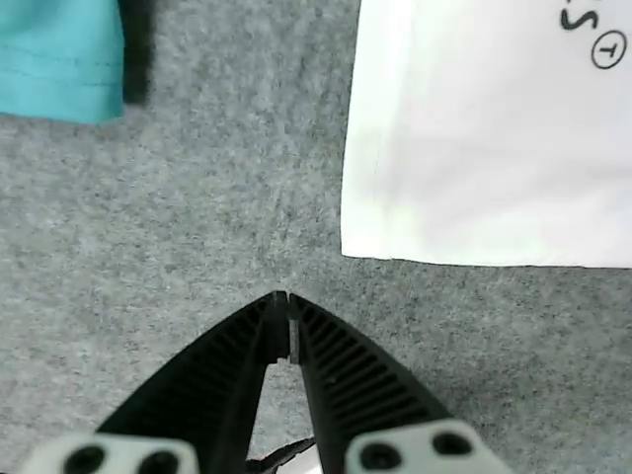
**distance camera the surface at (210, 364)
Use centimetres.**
9.9

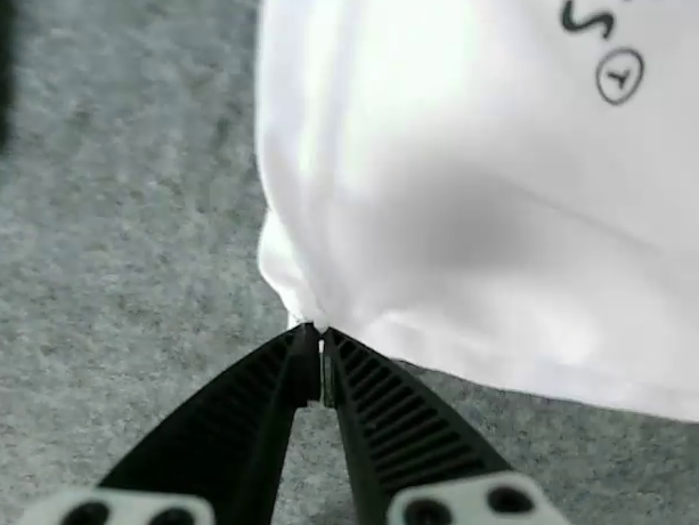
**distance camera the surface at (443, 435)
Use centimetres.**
9.1

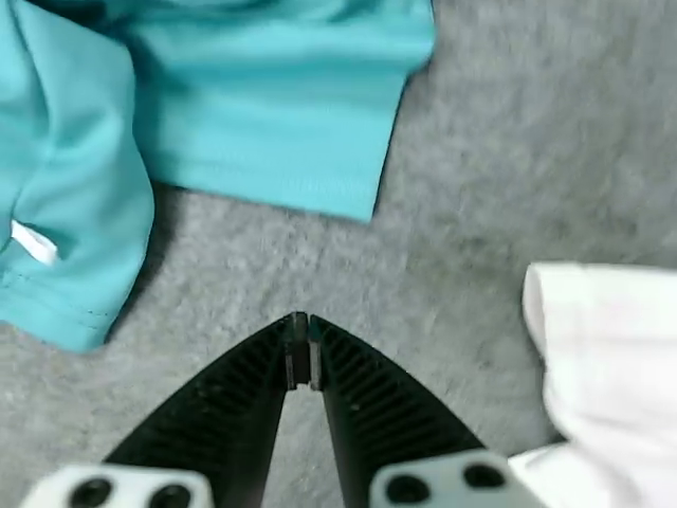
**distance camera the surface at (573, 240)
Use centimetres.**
19.8

